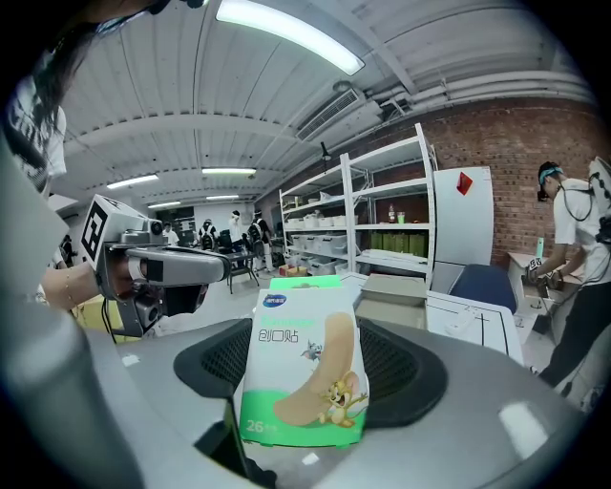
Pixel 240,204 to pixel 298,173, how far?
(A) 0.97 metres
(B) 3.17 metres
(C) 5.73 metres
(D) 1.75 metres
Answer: (B)
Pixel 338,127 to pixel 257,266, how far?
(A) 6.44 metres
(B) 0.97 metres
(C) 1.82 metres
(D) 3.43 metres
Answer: (D)
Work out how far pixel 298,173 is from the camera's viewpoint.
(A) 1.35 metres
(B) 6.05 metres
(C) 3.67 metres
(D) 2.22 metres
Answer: (C)
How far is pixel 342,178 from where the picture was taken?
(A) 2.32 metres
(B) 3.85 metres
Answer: (A)
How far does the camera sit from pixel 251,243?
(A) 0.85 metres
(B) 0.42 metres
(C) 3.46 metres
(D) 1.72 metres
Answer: (C)
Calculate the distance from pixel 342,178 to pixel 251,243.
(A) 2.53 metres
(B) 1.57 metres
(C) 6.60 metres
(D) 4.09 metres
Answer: (A)
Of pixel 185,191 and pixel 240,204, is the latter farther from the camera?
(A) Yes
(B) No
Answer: (A)
